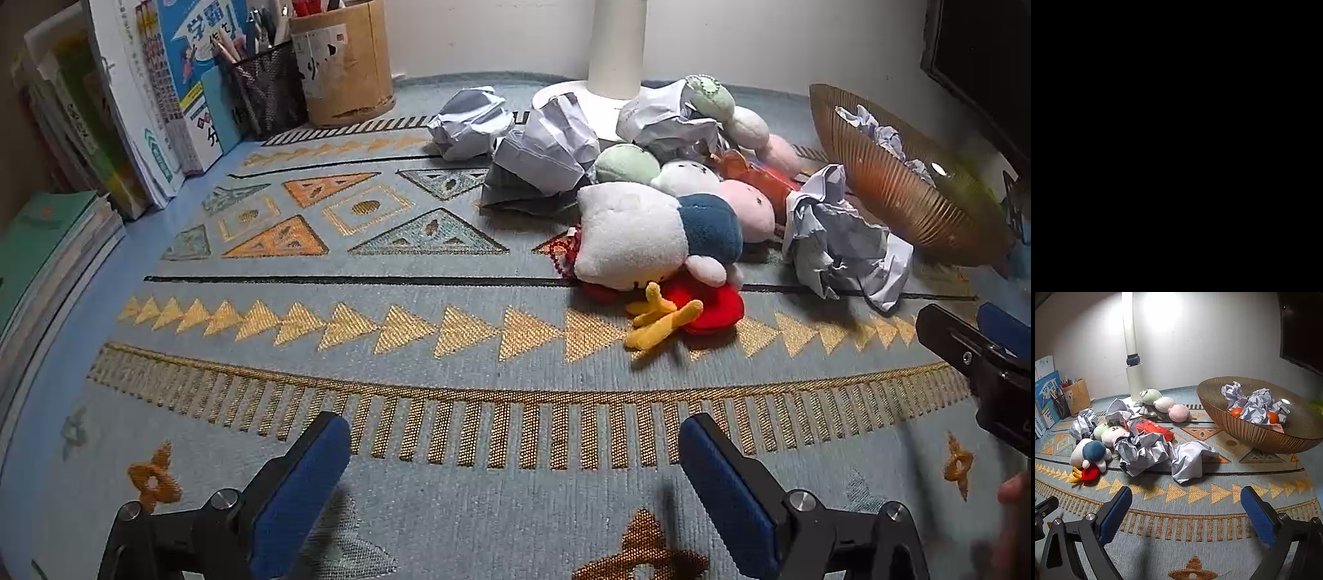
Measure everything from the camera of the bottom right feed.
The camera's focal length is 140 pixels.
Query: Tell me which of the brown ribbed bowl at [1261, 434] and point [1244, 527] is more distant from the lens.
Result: the brown ribbed bowl at [1261, 434]
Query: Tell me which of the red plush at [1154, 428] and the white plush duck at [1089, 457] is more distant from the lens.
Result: the red plush
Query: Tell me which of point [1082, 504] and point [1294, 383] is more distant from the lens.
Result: point [1294, 383]
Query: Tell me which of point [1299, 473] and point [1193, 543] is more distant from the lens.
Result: point [1299, 473]
